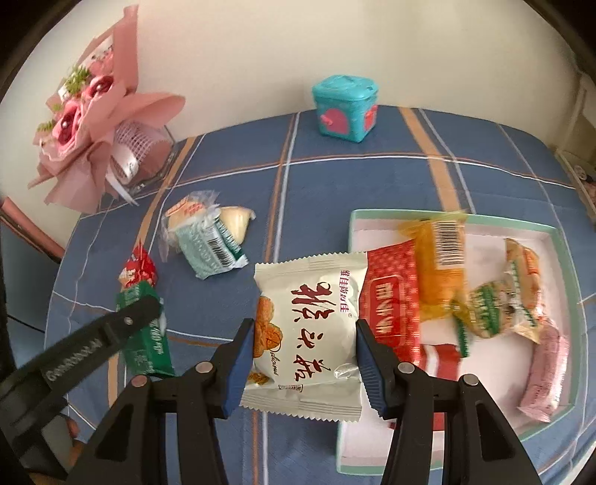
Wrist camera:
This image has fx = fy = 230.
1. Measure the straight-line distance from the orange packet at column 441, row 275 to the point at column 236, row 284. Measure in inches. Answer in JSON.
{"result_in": 7.7}
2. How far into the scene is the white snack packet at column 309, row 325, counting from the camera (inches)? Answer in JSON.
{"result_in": 4.1}
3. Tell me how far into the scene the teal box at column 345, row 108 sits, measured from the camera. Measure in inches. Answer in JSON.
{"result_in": 9.9}
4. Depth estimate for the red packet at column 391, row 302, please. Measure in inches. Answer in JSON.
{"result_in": 6.8}
